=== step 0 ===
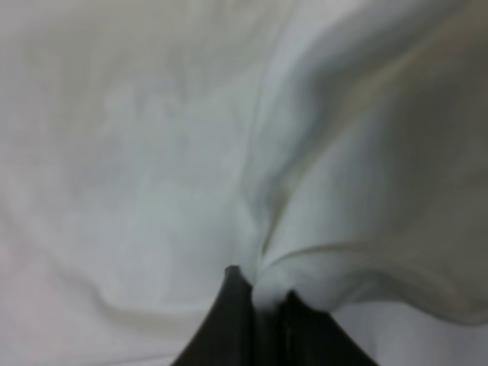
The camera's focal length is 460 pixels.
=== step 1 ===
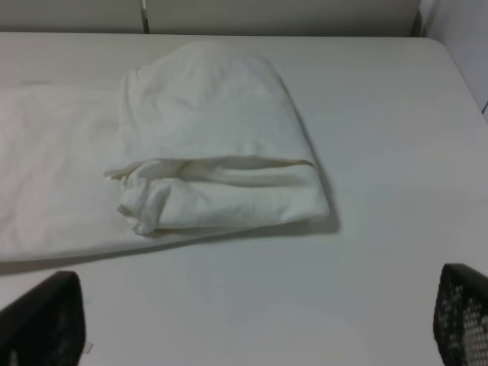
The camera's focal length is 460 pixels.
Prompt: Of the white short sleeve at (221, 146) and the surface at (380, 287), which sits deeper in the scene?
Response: the white short sleeve at (221, 146)

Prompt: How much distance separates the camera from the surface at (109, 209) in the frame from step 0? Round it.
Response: about 22 cm

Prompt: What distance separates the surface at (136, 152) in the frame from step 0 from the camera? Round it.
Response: about 21 cm

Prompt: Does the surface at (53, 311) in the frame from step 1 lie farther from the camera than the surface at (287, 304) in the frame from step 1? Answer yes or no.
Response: no

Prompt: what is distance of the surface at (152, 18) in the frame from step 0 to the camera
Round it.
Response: about 20 cm

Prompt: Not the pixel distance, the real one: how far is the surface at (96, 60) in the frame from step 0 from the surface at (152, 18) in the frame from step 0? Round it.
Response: about 3 cm

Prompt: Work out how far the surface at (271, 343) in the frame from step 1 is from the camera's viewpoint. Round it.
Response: about 37 cm

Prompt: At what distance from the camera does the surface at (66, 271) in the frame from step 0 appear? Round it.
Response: about 22 cm

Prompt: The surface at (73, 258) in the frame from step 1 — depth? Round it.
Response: about 42 cm

